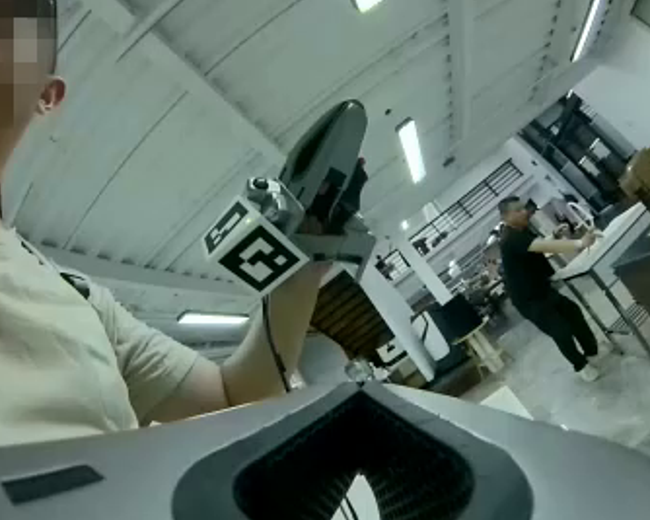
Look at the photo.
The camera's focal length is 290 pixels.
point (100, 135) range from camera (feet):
5
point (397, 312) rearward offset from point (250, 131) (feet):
9
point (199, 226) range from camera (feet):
9
